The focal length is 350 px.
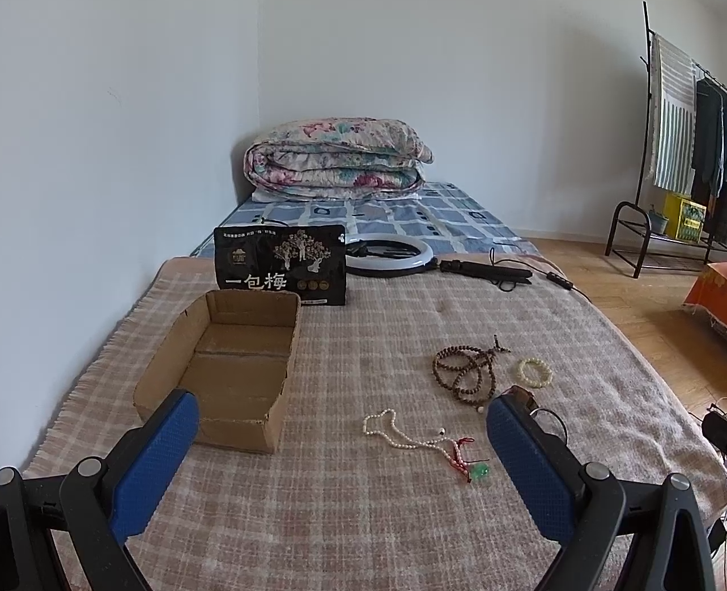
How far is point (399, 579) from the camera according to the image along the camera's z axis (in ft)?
0.75

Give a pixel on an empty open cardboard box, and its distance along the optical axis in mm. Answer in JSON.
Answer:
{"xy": [228, 368], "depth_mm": 458}

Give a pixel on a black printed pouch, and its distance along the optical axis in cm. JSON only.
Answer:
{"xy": [281, 273], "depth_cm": 60.2}

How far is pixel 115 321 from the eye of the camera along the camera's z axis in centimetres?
53.1

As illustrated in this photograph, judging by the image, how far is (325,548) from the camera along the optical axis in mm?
257

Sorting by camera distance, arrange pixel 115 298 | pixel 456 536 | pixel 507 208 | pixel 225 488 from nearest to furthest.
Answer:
pixel 456 536
pixel 225 488
pixel 115 298
pixel 507 208

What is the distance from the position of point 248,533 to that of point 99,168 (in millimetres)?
606

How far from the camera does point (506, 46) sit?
1451mm

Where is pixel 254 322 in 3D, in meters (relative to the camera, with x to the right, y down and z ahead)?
(-0.178, 0.044, 0.550)

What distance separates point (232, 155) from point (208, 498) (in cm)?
125.5

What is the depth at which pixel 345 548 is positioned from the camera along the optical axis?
0.843 ft

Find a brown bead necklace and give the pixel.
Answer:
(466, 371)

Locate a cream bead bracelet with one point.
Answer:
(535,372)

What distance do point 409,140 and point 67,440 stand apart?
1.35 metres

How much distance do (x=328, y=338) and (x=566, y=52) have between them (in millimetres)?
2181

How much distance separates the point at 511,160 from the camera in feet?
5.85

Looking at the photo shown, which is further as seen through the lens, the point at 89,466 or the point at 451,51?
the point at 451,51

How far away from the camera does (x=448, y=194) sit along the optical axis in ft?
5.13

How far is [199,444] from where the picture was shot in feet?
1.13

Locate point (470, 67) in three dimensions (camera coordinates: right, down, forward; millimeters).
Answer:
(593, -1209, 1519)

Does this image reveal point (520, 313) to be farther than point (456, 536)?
Yes
